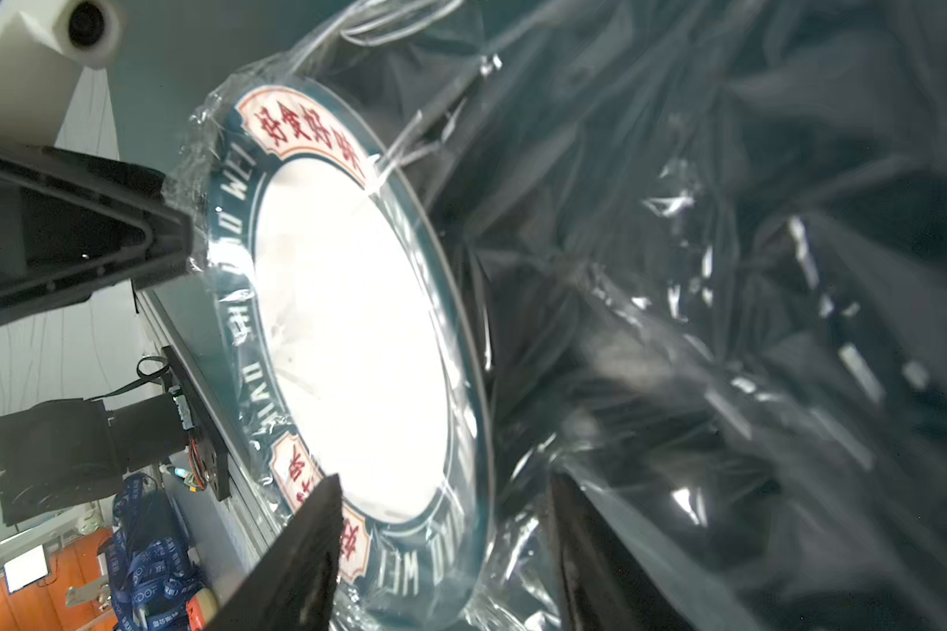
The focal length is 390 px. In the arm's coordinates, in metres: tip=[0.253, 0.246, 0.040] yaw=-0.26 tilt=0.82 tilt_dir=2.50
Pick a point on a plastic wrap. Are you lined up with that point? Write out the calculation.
Plastic wrap: at (676, 126)
Where the gripper would land if lowered vertically: (474, 487)
Gap right in the picture ~ 0.033 m
Gap up in the picture ~ 0.081 m
Picture right, in the arm's axes = (cos(yaw), sin(yaw)) = (cos(-0.26), sin(-0.26)) = (0.966, -0.257)
Picture up, in the arm's axes = (-sin(yaw), cos(yaw)) = (0.257, 0.966)
Move = gap right * picture right + gap up * picture up = 0.033 * (0.966, -0.257) + 0.081 * (0.257, 0.966) = (0.053, 0.070) m
New position = tip + move = (0.253, 0.246) + (0.053, 0.070) = (0.306, 0.316) m
Distance to move = sqrt(0.053**2 + 0.070**2) = 0.088 m
Lined up (within 0.02 m)? 0.088 >= 0.02, so no
